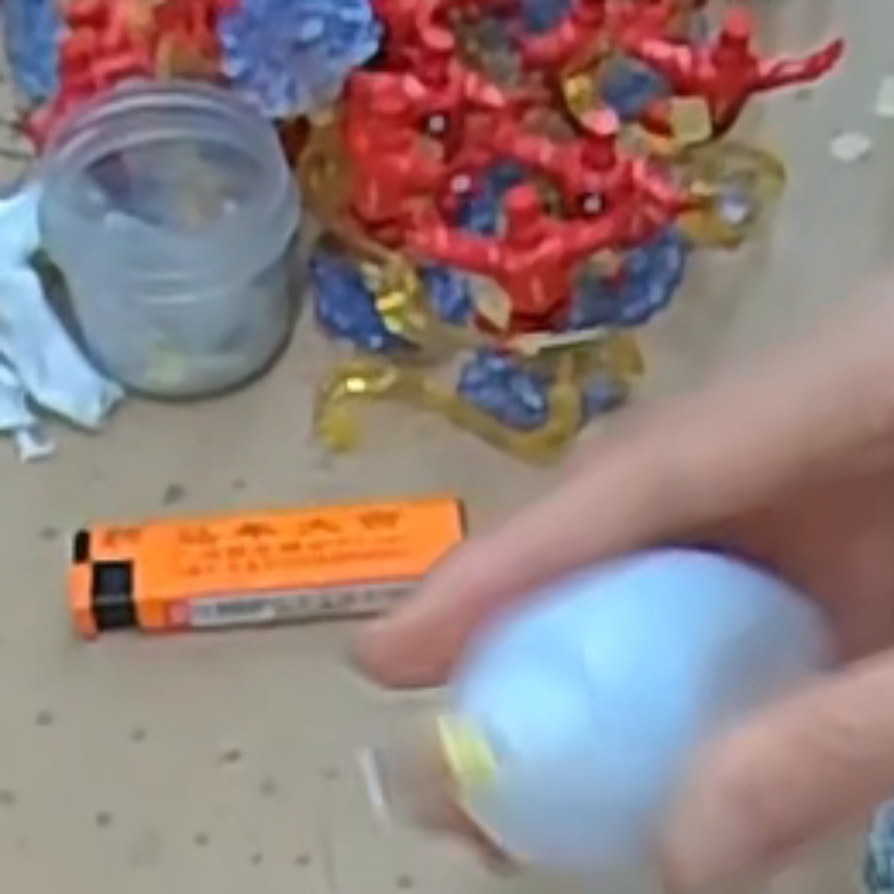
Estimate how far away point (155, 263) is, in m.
0.44
